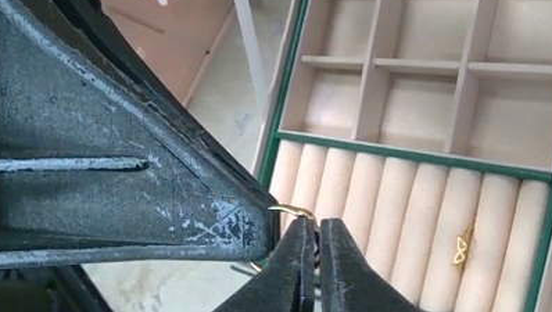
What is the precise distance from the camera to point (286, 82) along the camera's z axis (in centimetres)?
31.9

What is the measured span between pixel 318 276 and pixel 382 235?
0.170 m

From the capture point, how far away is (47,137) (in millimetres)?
149

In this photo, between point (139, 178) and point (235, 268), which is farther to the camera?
point (235, 268)

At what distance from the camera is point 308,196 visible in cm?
30.1

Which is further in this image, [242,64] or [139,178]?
[242,64]

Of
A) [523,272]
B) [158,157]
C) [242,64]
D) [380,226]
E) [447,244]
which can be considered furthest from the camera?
[242,64]

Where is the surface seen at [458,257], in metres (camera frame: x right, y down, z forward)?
(0.075, 0.042, 0.242)

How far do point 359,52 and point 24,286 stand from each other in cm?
33.0

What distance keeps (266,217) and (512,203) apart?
0.132 m

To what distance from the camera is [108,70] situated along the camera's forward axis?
14.6 cm

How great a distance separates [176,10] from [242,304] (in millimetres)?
349

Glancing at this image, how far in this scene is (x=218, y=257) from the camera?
14.7 cm

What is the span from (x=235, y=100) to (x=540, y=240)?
9.88 inches

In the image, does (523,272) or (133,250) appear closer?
(133,250)

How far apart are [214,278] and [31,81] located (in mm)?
278

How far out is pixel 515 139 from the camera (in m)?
0.252

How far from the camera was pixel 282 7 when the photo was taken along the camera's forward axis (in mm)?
415

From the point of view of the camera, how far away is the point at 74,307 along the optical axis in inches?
18.84

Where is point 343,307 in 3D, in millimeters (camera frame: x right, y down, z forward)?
(10, 22, 88)

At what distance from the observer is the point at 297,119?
12.79 inches

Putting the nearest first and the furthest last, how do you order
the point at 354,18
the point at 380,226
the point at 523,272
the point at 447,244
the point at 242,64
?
the point at 523,272 → the point at 447,244 → the point at 380,226 → the point at 354,18 → the point at 242,64

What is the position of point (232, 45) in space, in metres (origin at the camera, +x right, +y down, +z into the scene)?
(-0.031, -0.080, 0.440)
